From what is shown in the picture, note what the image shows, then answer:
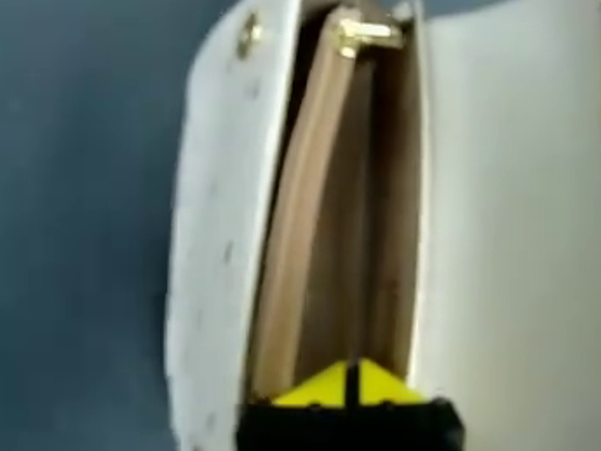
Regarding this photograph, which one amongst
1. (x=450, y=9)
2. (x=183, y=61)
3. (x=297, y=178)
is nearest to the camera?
(x=297, y=178)

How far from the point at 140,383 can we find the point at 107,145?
0.424 ft

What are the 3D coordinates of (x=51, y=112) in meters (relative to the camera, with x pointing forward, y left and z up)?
(0.168, 0.143, 0.062)

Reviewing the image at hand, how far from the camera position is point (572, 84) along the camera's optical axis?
8.1 centimetres

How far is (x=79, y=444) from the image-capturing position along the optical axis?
0.157 m

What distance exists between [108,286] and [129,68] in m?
0.122

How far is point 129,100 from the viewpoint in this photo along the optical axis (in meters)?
0.187

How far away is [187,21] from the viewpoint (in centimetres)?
20.2

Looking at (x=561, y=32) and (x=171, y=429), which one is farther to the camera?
(x=171, y=429)

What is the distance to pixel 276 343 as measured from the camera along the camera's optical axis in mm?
89

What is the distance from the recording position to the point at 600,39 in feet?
0.223

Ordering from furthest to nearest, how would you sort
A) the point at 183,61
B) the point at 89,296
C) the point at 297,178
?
the point at 183,61, the point at 89,296, the point at 297,178

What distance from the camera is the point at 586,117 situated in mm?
78

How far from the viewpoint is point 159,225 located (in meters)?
0.190

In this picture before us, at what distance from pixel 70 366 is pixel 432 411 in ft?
0.601

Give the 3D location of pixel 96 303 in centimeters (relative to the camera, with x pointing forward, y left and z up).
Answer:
(17.3, 10.9, -4.1)

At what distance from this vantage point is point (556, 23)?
0.273ft

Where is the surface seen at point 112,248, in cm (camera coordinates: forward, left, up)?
(17.9, 10.0, -1.2)

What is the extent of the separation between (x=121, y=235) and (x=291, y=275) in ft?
0.428

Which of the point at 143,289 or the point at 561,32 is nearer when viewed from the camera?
the point at 561,32

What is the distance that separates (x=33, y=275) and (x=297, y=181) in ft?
0.533

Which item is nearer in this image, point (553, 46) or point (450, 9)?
point (553, 46)

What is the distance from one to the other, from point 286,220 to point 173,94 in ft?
0.486
